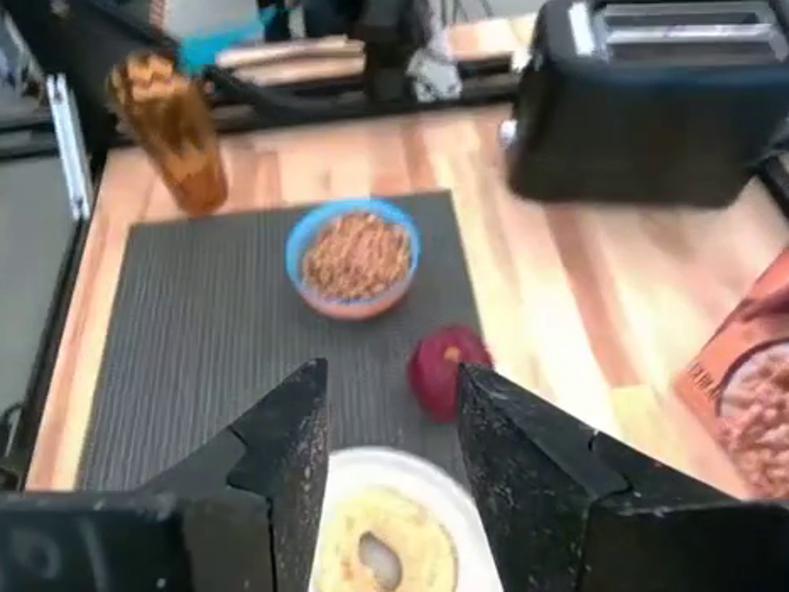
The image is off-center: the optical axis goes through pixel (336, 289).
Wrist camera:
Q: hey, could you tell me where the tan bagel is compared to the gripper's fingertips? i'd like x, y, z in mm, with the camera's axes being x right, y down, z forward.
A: (18, 148, 301)
